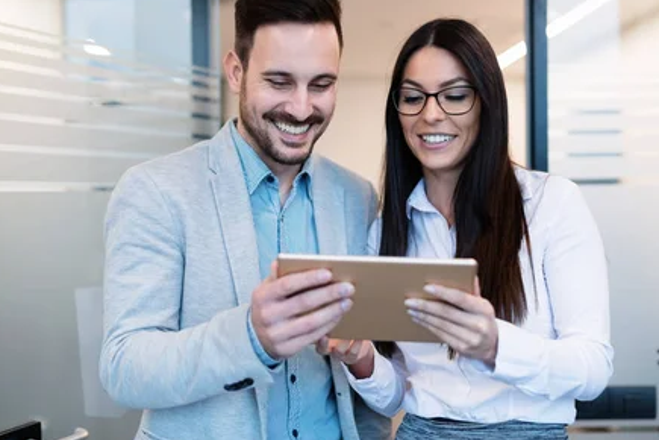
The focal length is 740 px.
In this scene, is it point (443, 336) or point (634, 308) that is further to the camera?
point (634, 308)

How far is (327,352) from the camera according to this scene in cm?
158

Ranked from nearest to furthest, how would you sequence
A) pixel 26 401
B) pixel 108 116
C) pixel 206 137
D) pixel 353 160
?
pixel 26 401
pixel 108 116
pixel 206 137
pixel 353 160

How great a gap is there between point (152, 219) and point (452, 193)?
2.41 ft

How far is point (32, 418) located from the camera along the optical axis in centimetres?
213

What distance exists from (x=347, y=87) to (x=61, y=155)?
7.34m

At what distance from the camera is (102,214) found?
2492 mm

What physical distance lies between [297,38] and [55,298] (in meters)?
1.19

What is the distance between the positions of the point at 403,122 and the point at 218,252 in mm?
565

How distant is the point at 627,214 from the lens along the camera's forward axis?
2643 mm

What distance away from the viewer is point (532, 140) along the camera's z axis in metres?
2.71

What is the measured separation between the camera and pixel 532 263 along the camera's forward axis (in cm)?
162

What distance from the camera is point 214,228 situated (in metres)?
1.61

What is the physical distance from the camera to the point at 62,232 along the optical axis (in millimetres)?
2336

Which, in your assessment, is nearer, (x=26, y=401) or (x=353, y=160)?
(x=26, y=401)

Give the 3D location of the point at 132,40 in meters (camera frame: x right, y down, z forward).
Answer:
(-0.74, -0.67, 2.74)

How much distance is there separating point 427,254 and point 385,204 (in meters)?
0.18

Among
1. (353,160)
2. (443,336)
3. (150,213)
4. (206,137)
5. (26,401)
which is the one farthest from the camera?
(353,160)

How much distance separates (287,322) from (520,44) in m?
2.22

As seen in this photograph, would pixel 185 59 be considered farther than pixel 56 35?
Yes

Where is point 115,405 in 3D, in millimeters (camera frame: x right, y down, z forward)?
(-717, 623, 2453)

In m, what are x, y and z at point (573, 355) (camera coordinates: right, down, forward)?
(0.48, 0.27, 1.49)

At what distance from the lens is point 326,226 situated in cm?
179
